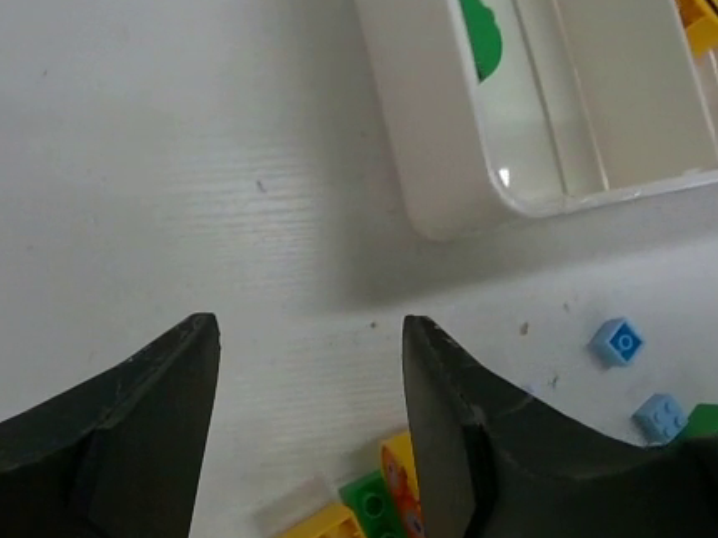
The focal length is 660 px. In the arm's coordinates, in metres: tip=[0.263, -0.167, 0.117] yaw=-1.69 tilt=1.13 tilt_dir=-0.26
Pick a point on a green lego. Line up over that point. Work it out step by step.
Green lego: pixel (368, 498)
Going straight down, the gripper lands at: (254, 359)
Error right in the image ≈ 0.043 m
Error up in the image ≈ -0.052 m
Image right, in the arm's axes = (cos(yaw), sin(yaw)) = (cos(-1.69), sin(-1.69)) = (-0.119, -0.993)
Image up, in the arm's axes = (-sin(yaw), cos(yaw)) = (0.993, -0.119)
Move = error right * image right + error up * image up = 0.043 * (-0.119, -0.993) + (-0.052) * (0.993, -0.119) = (-0.057, -0.037) m
Goal = tip + move = (0.263, -0.167) + (-0.057, -0.037) = (0.206, -0.204) m
Length of the move = sqrt((-0.057)^2 + (-0.037)^2) = 0.068 m
Lined up to begin with (within 0.02 m)? 0.068 >= 0.02, so no
